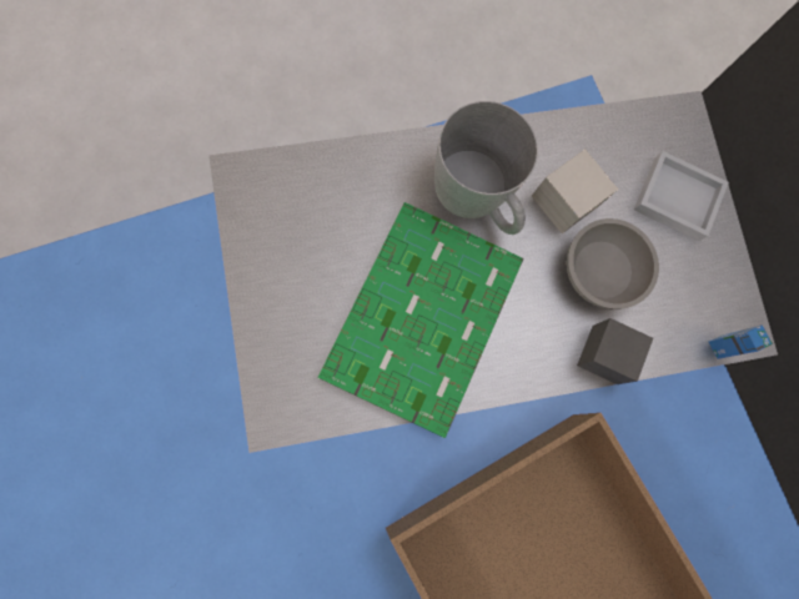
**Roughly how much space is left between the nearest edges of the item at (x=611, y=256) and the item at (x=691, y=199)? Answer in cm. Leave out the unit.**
3.2

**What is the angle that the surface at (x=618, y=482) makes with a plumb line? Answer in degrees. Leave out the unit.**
0

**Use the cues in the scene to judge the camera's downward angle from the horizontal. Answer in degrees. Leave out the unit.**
77

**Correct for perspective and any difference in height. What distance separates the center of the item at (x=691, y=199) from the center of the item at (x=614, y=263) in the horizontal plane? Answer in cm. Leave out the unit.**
11.2

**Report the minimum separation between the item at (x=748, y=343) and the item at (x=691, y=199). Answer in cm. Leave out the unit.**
9.4

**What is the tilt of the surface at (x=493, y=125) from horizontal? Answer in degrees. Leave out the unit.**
85

